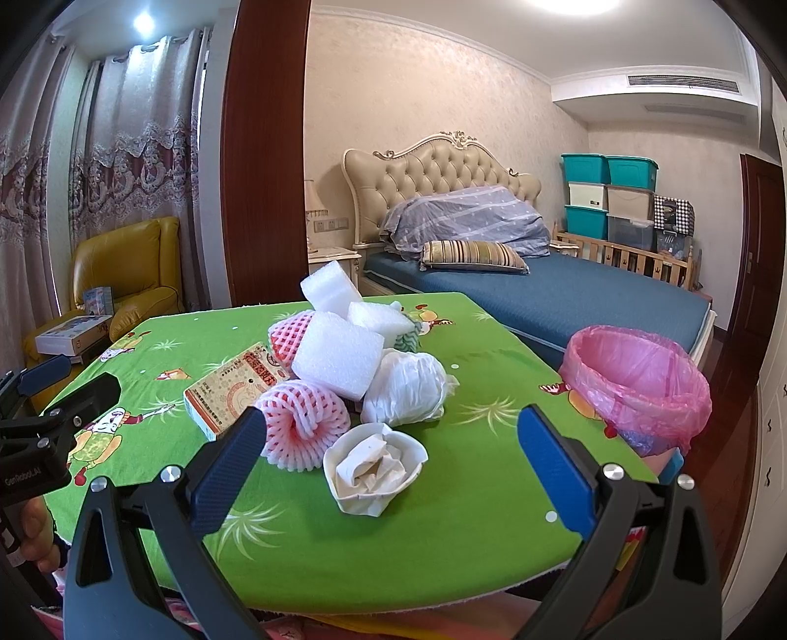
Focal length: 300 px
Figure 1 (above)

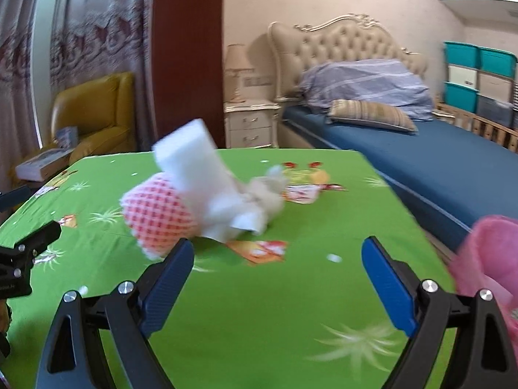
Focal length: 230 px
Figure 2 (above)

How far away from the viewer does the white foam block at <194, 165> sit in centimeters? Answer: I'd say 19.6 centimeters.
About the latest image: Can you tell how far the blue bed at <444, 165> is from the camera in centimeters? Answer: Its depth is about 76.1 centimeters.
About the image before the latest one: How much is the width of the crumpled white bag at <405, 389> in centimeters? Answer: Probably around 6.3 centimeters.
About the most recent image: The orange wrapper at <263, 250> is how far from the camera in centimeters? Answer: Close to 23.1 centimeters.
